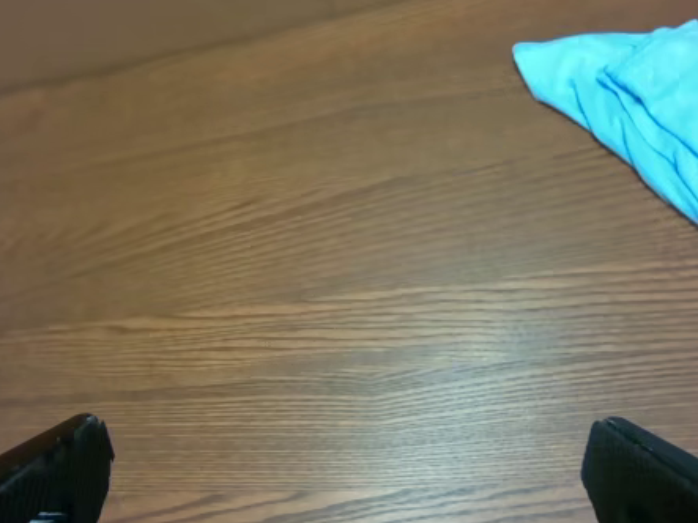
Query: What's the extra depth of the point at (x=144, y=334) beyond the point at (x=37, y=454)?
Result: 42.8 cm
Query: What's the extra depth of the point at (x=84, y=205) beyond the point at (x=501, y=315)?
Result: 17.7 cm
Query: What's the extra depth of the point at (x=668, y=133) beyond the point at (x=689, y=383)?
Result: 7.4 cm
